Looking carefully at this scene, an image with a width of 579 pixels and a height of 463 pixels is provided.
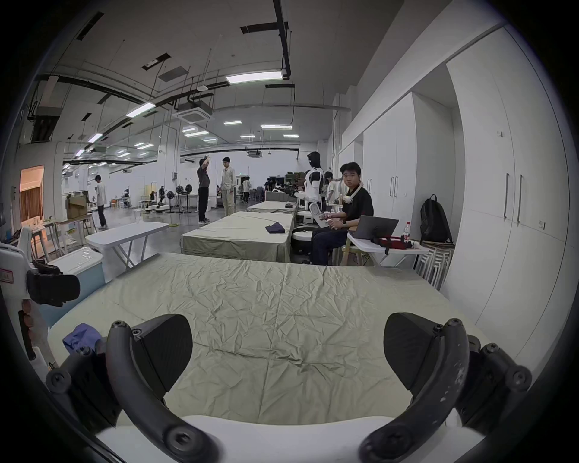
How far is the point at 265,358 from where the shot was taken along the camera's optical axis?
44.1 cm

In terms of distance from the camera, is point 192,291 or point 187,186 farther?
point 187,186

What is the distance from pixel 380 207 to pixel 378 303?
1980mm

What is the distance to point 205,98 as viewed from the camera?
512.9 centimetres

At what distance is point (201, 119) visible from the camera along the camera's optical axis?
4.091 m

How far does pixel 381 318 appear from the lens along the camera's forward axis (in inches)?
24.12

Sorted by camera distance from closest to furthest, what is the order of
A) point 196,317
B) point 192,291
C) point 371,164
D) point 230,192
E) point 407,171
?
point 196,317 → point 192,291 → point 407,171 → point 371,164 → point 230,192

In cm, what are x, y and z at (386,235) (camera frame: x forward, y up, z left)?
(118.7, -3.0, -74.4)

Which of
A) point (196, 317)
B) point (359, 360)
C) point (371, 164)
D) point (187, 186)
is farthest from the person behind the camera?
point (187, 186)

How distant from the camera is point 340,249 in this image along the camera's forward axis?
1.693 m

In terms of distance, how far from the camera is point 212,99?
5060 mm

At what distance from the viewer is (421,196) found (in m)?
1.461

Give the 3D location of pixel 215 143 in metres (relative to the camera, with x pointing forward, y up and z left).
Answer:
(6.943, 4.198, 3.523)

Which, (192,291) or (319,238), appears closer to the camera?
(192,291)

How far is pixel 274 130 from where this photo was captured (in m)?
6.698

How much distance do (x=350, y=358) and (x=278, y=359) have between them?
236 mm

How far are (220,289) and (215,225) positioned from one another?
151.2 centimetres

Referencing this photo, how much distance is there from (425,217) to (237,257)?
1.929 m

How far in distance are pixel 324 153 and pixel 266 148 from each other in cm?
256.7

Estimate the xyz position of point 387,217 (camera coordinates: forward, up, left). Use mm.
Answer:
(2078, 202, -1330)

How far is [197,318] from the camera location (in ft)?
1.856

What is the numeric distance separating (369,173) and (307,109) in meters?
4.864

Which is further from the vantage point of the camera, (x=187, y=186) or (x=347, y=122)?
(x=187, y=186)
